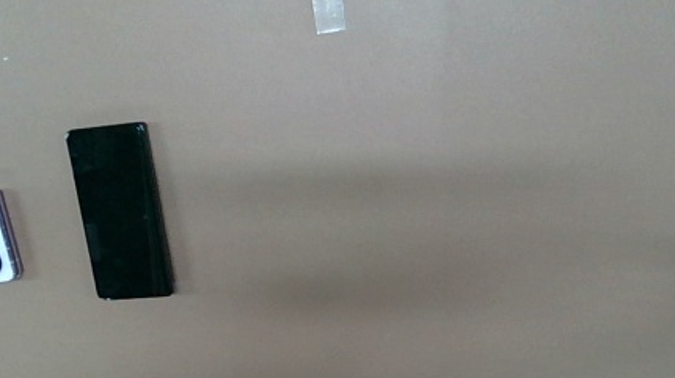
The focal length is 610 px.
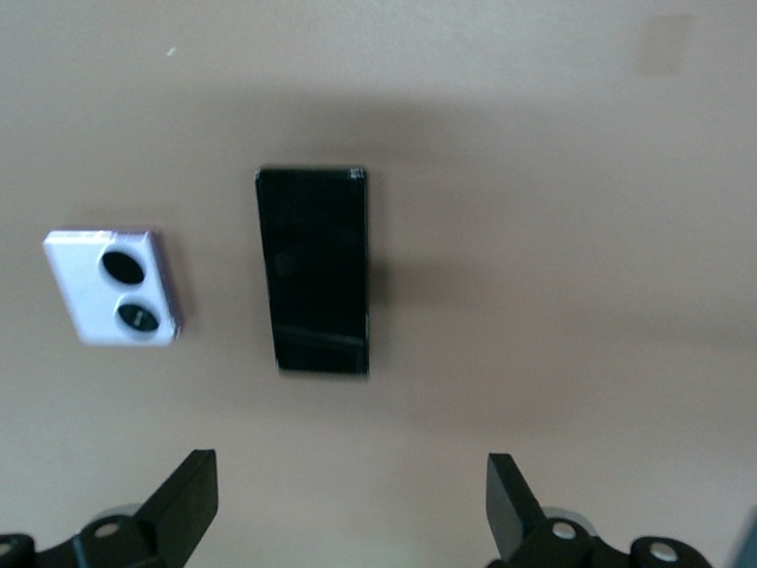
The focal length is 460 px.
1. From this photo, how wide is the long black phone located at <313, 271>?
It measures about 0.071 meters.
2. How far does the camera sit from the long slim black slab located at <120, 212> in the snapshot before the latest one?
It's roughly 0.537 meters from the lens.
